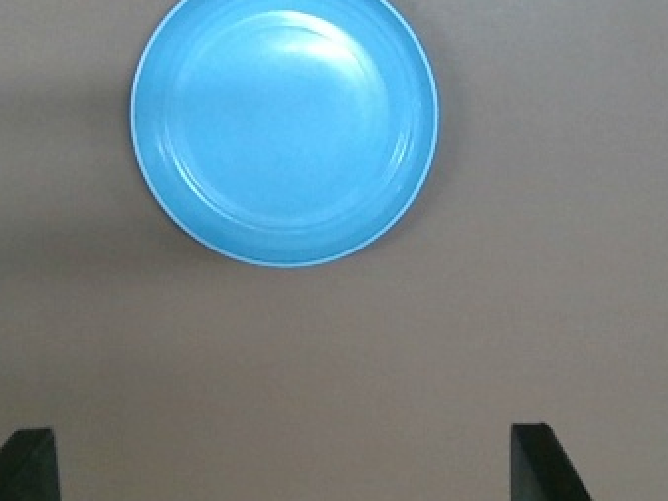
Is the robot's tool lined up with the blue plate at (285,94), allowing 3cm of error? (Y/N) N
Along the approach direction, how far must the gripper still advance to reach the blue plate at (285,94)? The forward distance from the fingertips along the tool axis to the blue plate at (285,94) is 35.6cm.
